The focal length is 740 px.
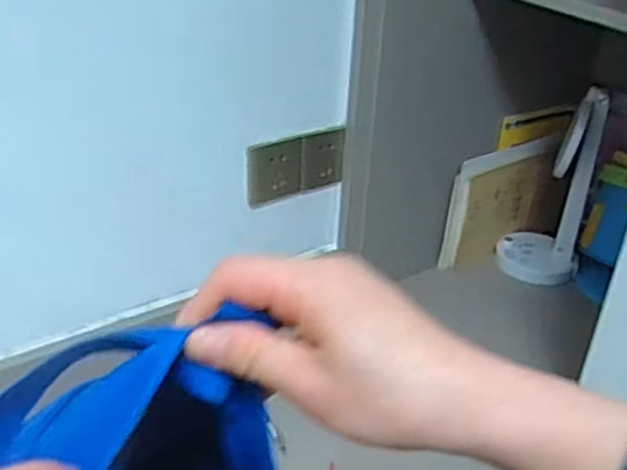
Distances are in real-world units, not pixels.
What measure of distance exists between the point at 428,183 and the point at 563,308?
33.4 centimetres

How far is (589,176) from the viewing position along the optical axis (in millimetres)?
1227

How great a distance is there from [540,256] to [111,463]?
113.7 centimetres

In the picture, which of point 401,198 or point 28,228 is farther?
point 401,198

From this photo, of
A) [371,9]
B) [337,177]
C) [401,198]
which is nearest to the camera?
[371,9]

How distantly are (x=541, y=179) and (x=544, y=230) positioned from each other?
0.099 metres

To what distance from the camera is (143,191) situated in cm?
112.0

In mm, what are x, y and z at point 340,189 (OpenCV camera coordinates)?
(43, -70, 1146)

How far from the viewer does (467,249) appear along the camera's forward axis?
1.289 meters

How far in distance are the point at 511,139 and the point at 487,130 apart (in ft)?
0.178

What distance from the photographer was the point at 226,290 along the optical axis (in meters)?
0.291

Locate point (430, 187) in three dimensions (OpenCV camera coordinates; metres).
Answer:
(0.199, -0.079, 1.241)

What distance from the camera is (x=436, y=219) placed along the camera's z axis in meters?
1.264

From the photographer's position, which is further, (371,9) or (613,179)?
(613,179)

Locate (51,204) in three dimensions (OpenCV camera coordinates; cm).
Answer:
(-35.9, -4.0, 106.7)

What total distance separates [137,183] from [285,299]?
0.879 metres

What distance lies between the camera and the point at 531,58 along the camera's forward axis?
1.208 metres

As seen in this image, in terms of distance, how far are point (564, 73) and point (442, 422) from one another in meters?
1.058

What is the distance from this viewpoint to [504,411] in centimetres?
25.6

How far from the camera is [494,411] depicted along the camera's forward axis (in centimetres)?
25.6

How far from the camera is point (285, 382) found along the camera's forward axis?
0.284 meters

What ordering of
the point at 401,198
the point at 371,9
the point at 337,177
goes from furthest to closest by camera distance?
the point at 401,198 → the point at 337,177 → the point at 371,9
